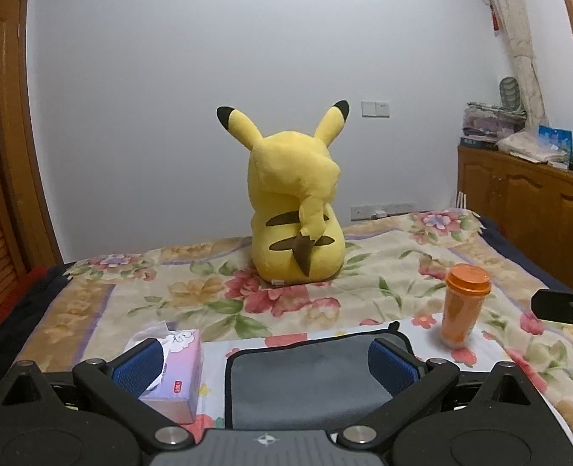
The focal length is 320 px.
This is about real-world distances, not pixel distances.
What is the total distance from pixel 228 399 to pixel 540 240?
60.75 inches

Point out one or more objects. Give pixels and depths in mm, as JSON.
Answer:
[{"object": "yellow plush toy", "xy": [295, 202], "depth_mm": 718}, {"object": "pink tissue box", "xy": [179, 378], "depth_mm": 374}, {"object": "cabinet", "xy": [535, 198], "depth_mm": 1181}, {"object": "orange lidded cup", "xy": [464, 305], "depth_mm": 440}, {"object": "grey towel", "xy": [304, 378], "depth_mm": 430}]

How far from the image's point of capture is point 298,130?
1643 millimetres

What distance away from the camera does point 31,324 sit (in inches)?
20.89

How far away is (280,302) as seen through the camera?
26.95 inches

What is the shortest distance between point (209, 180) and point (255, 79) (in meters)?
0.60

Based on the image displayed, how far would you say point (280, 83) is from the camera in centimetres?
154.7

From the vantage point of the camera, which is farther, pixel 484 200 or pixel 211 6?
pixel 484 200

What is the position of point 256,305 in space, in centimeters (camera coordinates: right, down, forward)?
(-6.5, 15.7, 68.4)

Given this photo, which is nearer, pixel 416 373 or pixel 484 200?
pixel 416 373

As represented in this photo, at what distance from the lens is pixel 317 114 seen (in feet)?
5.34

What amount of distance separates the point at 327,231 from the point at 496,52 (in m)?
2.02

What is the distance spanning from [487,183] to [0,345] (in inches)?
84.52

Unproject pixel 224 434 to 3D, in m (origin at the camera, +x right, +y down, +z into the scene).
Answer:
(-0.013, 0.042, 0.056)

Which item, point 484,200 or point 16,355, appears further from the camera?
point 484,200

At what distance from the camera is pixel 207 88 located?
1496mm

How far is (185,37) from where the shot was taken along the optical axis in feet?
4.53

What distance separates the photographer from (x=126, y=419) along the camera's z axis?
58 mm
